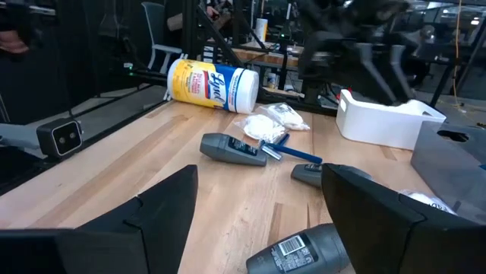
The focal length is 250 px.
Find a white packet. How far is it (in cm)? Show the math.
Location: (279, 110)
Edge pixels: (265, 106), (309, 126)
Apparent span = √((309 - 265)² + (126 - 106)²) = 48 px
True span ≈ 11.1 cm
Distance = focal length · true span / apparent span = 250 · 11.1 / 48 = 57.8 cm
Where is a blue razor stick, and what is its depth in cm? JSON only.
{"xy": [299, 154], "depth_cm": 44.4}
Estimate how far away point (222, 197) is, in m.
0.335
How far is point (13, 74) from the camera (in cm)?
199.3
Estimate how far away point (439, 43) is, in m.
3.418
